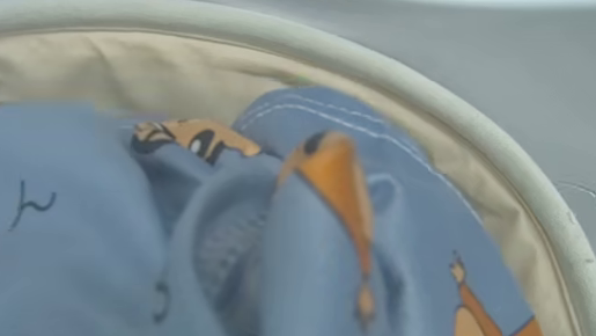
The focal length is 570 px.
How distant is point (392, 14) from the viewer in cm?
24.5

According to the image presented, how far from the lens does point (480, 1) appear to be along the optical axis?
0.764 ft

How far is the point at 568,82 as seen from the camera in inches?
10.44

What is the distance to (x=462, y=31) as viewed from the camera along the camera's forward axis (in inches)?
9.74

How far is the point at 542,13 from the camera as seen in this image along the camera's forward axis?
0.23 meters
